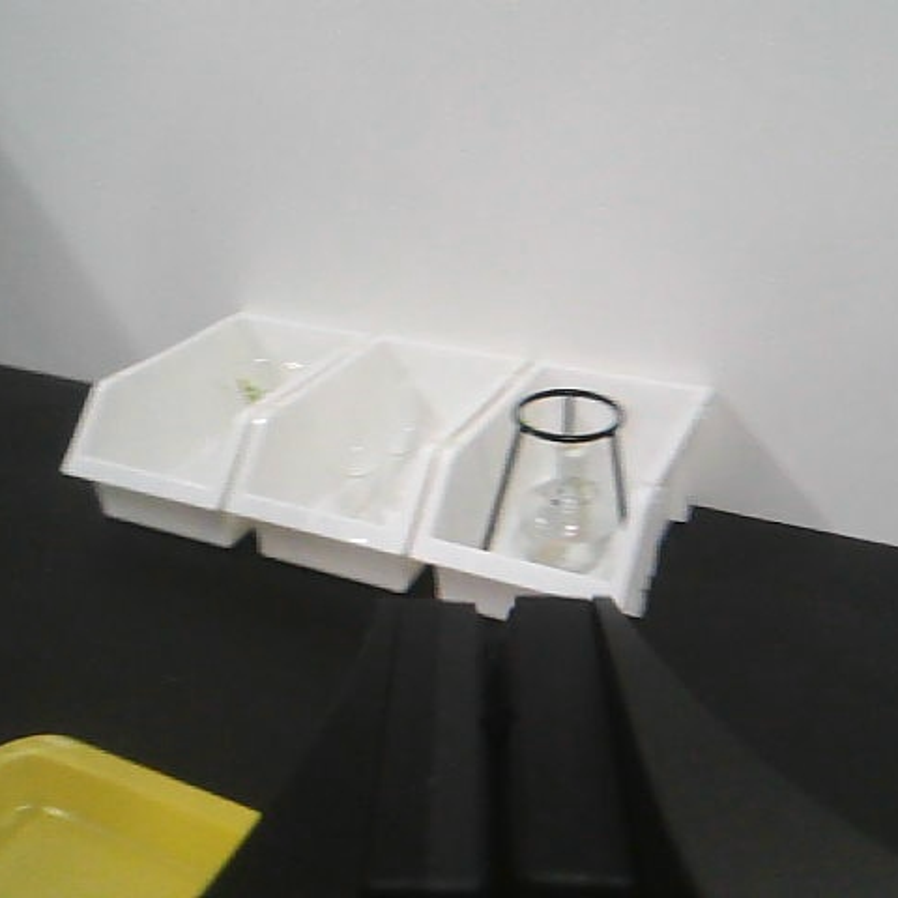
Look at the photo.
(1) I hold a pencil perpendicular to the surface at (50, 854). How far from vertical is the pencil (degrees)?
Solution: about 1 degree
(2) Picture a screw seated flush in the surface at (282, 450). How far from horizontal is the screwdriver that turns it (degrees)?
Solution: about 4 degrees
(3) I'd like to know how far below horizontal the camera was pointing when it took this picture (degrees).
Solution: about 29 degrees
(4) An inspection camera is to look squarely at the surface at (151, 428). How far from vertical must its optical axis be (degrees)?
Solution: about 88 degrees
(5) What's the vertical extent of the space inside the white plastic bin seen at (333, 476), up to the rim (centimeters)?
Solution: about 10.1 cm
